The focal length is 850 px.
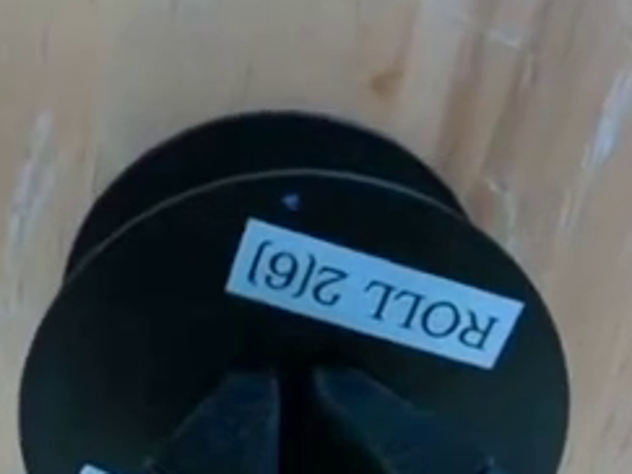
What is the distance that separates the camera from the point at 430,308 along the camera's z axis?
101mm

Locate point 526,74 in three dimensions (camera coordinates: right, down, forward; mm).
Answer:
(29, -23, 126)

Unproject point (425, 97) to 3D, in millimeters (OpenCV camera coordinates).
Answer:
(15, -20, 125)

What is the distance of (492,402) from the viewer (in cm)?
10.5

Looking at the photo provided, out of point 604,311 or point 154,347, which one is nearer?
point 154,347

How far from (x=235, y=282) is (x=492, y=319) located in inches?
1.20

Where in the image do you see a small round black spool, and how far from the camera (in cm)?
(292, 373), 9.9 cm

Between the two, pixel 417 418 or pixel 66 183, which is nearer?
pixel 417 418

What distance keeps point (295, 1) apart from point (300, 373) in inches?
2.05

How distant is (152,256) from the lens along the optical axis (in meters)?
0.10

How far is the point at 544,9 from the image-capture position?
12.3cm

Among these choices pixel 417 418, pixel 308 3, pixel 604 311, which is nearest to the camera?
pixel 417 418

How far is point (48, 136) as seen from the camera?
0.12 metres

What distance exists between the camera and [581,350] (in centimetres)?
14.1

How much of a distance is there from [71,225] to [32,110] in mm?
18

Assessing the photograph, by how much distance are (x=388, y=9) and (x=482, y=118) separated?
2.1 centimetres

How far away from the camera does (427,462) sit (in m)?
0.07

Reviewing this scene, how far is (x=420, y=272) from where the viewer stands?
100 millimetres
